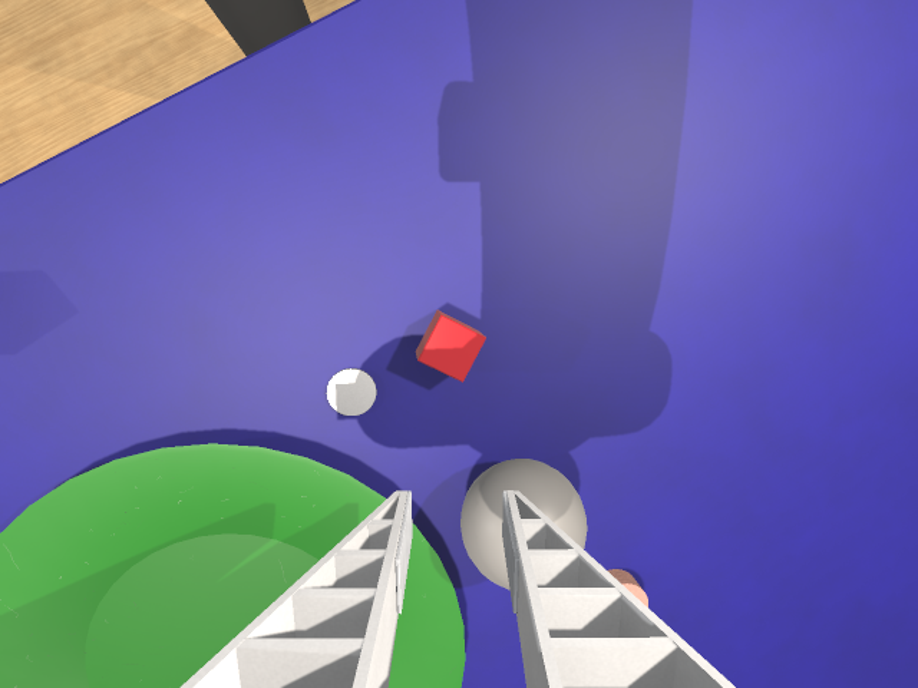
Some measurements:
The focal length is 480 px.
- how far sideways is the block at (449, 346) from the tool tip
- left 3 mm
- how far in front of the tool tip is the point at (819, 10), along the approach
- ~124 mm
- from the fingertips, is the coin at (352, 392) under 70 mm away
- no
